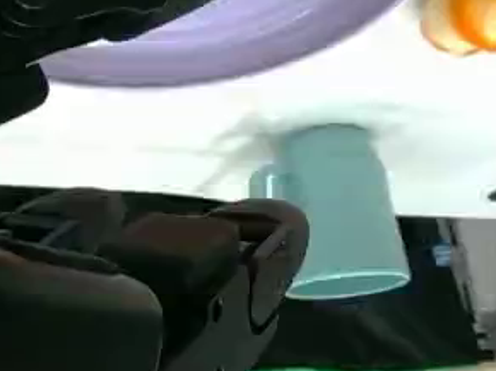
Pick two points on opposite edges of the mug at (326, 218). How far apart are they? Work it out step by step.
Actual span ≈ 11.7 cm
Opposite edges: (304, 128), (346, 296)
Span in the image = sqrt((346 - 304)^2 + (296 - 128)^2) = 173 px
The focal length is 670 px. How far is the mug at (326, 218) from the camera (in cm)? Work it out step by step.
Depth = focal length * actual span / span in the image = 670 * 11.7 / 173 = 45.3 cm
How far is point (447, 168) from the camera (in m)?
0.521
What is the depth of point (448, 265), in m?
1.073
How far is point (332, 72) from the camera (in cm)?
36.2
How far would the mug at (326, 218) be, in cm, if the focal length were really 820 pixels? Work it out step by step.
Depth = focal length * actual span / span in the image = 820 * 11.7 / 173 = 55.5 cm
